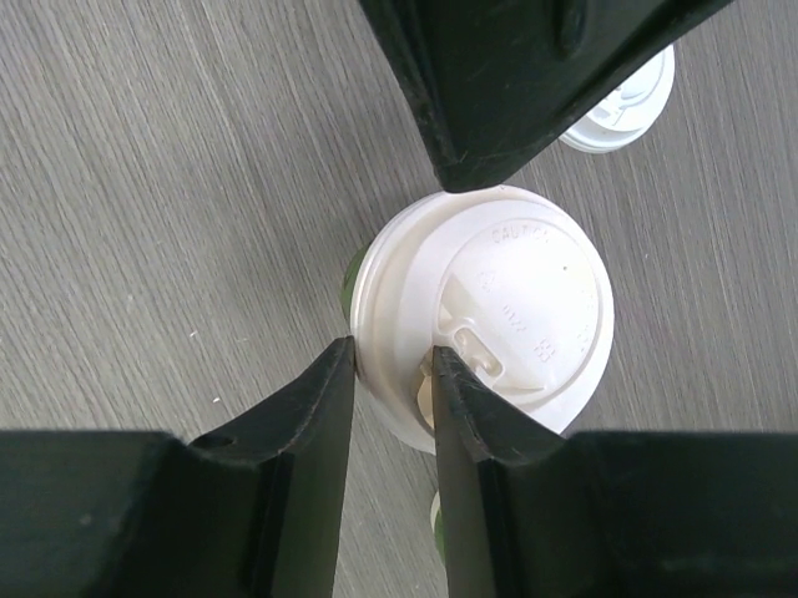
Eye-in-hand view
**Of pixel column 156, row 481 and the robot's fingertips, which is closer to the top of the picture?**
The robot's fingertips.

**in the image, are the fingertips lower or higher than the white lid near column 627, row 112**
Lower.

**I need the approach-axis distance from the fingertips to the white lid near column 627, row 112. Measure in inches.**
6.6 inches.

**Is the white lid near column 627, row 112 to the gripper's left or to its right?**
Right.

